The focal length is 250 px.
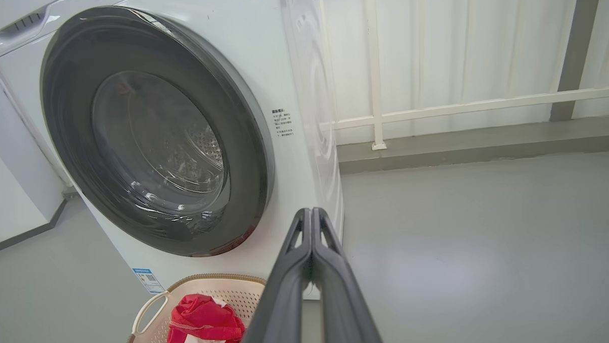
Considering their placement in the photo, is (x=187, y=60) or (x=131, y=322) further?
(x=131, y=322)

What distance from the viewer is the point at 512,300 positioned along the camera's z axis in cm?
53.0

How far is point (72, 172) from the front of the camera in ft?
1.62

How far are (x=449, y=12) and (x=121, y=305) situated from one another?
5.320ft

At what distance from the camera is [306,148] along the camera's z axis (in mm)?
427

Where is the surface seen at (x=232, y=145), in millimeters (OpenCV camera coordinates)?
(-121, -44, 410)

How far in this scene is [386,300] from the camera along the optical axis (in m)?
0.59

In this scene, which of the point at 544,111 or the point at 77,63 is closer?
the point at 77,63

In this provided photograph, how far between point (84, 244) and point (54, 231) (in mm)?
437

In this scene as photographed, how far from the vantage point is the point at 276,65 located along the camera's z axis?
14.69 inches

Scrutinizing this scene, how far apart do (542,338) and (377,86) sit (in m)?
0.99

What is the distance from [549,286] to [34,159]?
233.6 centimetres

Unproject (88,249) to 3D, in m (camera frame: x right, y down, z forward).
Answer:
(-0.983, 0.354, 1.077)

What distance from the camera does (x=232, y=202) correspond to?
469mm

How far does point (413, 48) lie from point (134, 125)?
112.0 cm

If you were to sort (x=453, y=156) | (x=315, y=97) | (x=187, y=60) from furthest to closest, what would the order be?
1. (x=453, y=156)
2. (x=315, y=97)
3. (x=187, y=60)

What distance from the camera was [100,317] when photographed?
711 mm

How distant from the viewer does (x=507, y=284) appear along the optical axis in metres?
0.57

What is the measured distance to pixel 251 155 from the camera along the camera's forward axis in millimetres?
399

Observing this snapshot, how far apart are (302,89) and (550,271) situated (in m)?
0.72

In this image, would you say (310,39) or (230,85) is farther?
(310,39)

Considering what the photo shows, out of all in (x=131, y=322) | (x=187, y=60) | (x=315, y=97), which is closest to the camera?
(x=187, y=60)

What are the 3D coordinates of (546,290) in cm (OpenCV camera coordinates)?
(54.1, 26.5, 53.0)
